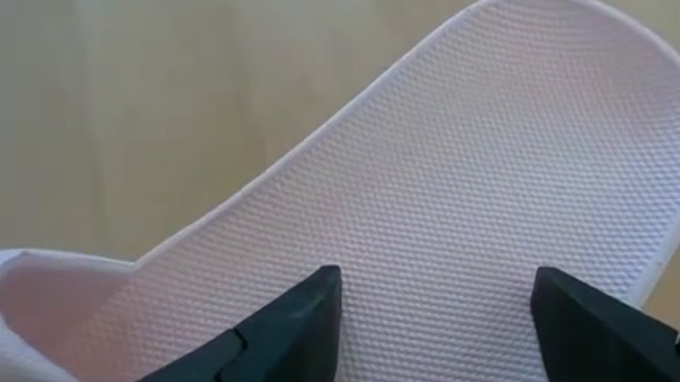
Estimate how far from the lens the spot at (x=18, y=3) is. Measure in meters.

0.154 m.

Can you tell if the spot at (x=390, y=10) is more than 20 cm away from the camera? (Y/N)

N

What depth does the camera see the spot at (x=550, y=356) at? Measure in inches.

3.6 in, roughly.

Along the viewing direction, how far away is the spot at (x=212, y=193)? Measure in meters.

The spot at (x=212, y=193) sits about 0.129 m away.

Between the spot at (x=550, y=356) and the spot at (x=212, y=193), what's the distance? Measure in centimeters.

Looks like 8.6 cm.

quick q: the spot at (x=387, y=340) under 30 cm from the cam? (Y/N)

Y

